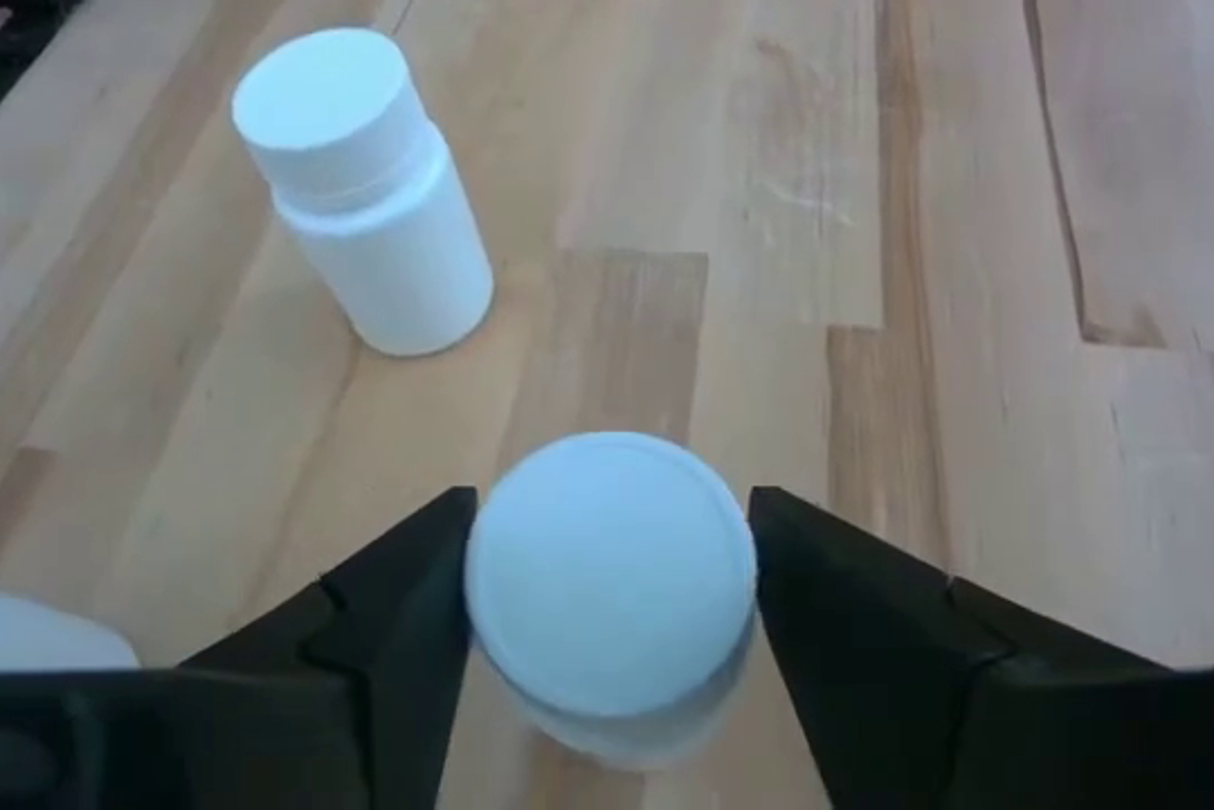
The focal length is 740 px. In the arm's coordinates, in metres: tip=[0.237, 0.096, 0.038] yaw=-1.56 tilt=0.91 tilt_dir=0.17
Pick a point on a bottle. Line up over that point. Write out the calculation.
Bottle: pixel (610, 572)
Spot straight below the gripper: (629, 525)
Error right in the picture ≈ -0.001 m
Error up in the picture ≈ -0.012 m
Picture right, in the arm's axes = (cos(yaw), sin(yaw)) = (cos(-1.56), sin(-1.56)) = (0.011, -1.000)
Picture up, in the arm's axes = (-sin(yaw), cos(yaw)) = (1.000, 0.011)
Move = error right × picture right + error up × picture up = -0.001 × (0.011, -1.000) + (-0.012) × (1.000, 0.011) = (-0.012, 0.001) m
Goal = tip + move = (0.237, 0.096) + (-0.012, 0.001) = (0.225, 0.097) m
Distance to move = √((-0.012)² + 0.001²) = 0.012 m
Lined up before moving (within 0.02 m)? 0.012 < 0.02, so yes
